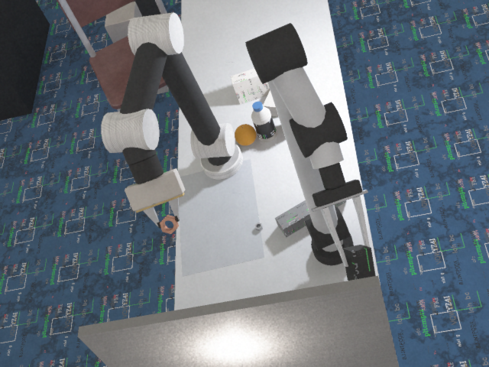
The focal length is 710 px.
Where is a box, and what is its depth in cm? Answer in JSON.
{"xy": [359, 262], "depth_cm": 137.8}
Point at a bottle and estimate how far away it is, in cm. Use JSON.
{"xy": [263, 122], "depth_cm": 208.5}
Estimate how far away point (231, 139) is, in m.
2.07
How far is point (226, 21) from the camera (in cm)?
255.7
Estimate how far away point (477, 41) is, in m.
3.35
